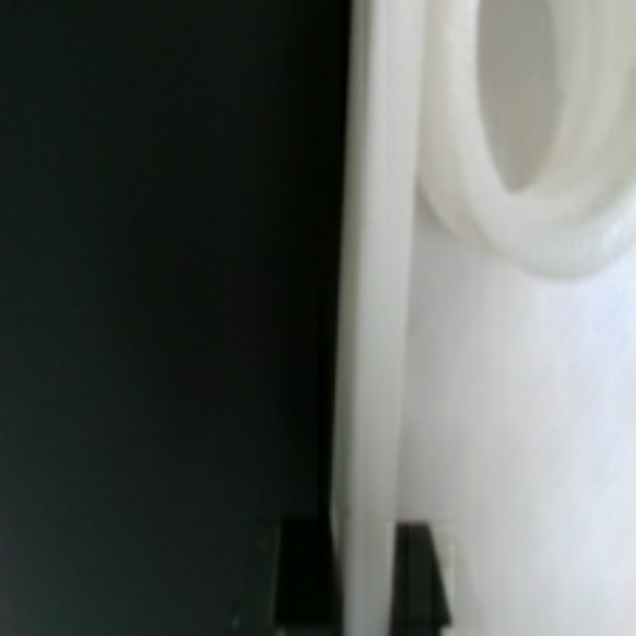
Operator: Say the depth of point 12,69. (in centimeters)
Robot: Measured from the camera, point 12,69 is 9.6 cm away.
